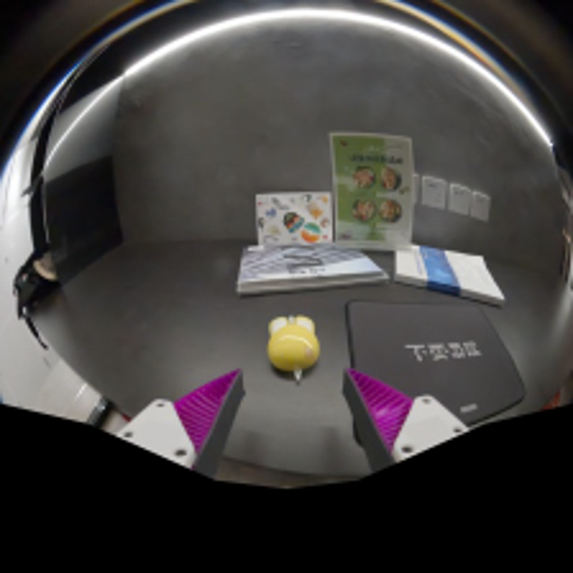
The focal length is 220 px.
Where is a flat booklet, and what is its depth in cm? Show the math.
Position in the image: (308, 267)
Endpoints: (238, 270), (376, 265)
Size in the image = sqrt((376 - 238)**2 + (270 - 265)**2) = 138 px
Actual size ~ 30.7 cm
Distance = focal length * actual size / size in the image = 220 * 30.7 / 138 = 48.9 cm
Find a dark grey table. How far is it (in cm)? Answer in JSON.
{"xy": [180, 321], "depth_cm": 34.1}
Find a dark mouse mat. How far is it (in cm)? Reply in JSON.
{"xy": [441, 354], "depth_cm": 25.0}
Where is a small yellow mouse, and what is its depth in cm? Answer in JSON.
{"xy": [295, 338], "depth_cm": 24.9}
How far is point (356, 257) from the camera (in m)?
0.528
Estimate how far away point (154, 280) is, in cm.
47.5
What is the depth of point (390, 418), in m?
0.084
